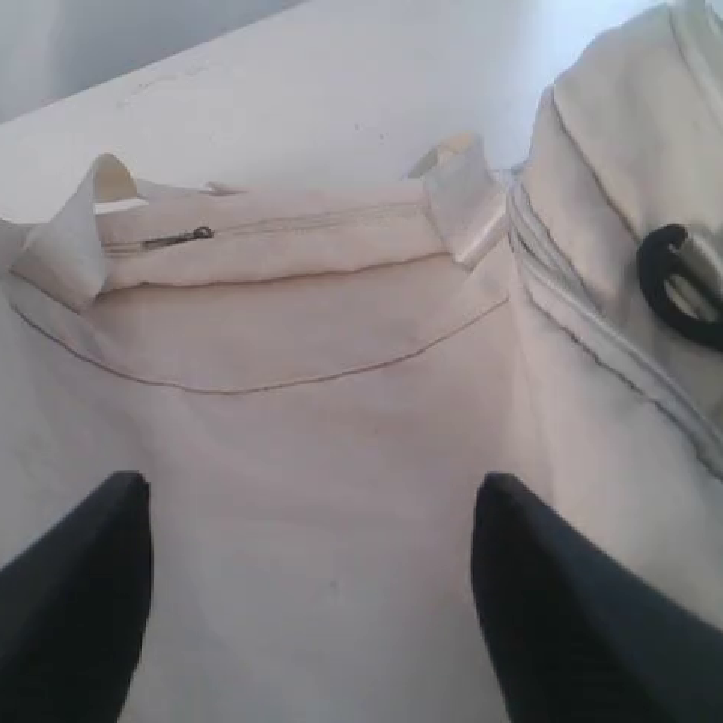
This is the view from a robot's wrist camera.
Is the small pocket zip at (x=276, y=226) within a radius of 70 cm around the gripper fingertips?
yes
